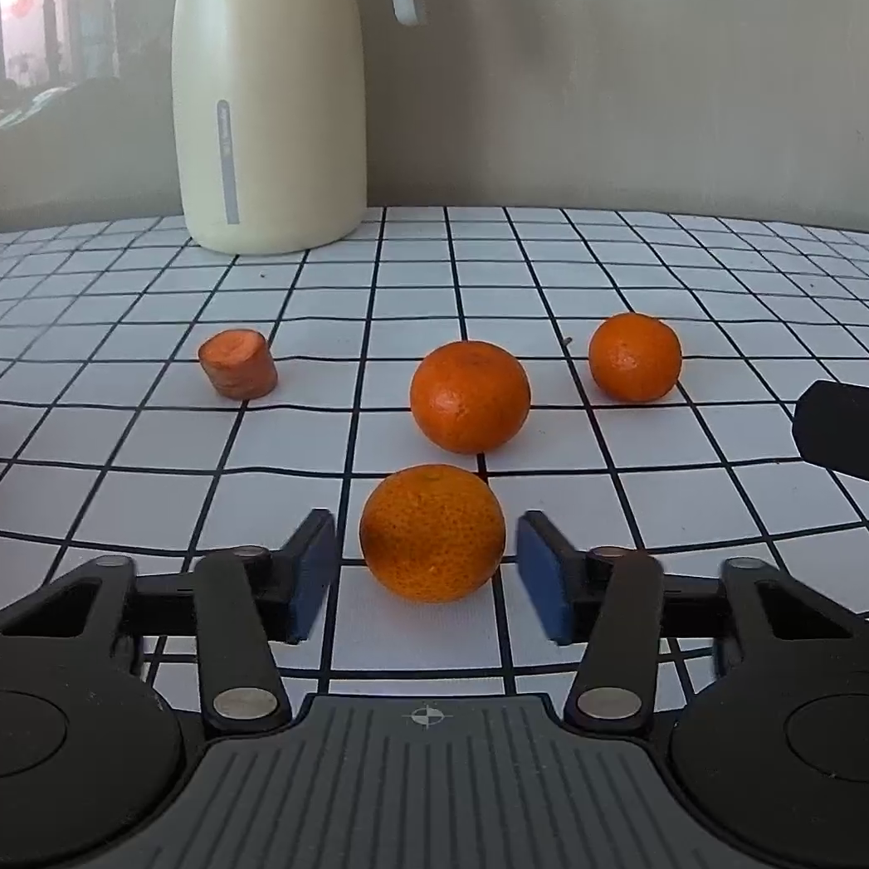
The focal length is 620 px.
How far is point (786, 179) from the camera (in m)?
0.496
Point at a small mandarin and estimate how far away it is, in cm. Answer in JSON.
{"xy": [633, 350], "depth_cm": 23.7}
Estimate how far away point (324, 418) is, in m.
0.242
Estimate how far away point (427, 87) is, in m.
0.464
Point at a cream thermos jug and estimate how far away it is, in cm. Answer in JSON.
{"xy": [269, 46], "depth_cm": 32.5}
